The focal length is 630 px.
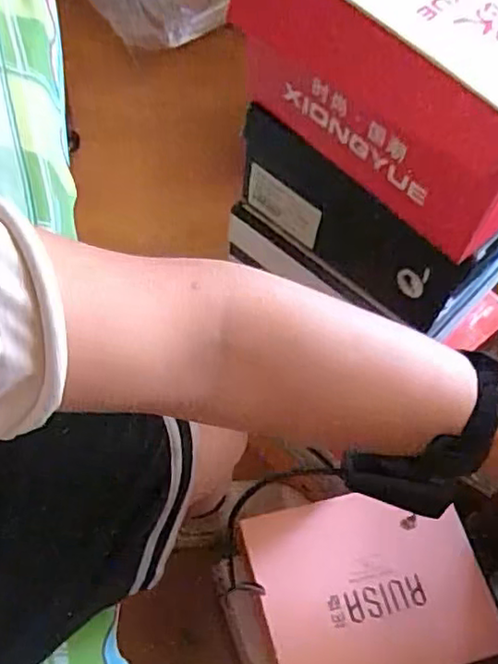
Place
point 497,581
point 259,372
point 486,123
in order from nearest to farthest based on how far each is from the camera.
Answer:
point 259,372 → point 486,123 → point 497,581

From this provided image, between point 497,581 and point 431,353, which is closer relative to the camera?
point 431,353

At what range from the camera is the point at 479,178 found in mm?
410

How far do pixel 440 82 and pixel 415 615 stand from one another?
637 millimetres

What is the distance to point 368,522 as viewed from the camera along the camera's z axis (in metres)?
0.828

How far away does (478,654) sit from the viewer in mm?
743

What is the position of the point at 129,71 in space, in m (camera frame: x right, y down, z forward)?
(-0.285, -0.601, 1.607)

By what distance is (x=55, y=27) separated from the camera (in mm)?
1106

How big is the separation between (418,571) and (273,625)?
209 mm

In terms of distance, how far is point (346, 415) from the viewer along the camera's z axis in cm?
31.9

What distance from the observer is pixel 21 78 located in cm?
95.1

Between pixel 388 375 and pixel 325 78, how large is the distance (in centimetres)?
24.0

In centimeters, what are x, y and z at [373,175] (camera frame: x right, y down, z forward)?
(9.1, -11.1, 49.2)

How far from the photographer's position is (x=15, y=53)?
0.975 meters

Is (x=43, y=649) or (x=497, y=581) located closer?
(x=43, y=649)

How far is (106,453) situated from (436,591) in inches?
21.25

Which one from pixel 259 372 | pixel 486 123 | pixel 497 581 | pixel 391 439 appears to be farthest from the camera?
pixel 497 581

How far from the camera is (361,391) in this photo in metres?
0.320

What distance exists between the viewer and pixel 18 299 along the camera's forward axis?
24.7 centimetres

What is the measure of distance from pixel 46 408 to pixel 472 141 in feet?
0.964

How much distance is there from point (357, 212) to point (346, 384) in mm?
253

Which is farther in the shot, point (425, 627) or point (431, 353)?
point (425, 627)

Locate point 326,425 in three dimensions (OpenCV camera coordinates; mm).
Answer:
(39, 49, 319)
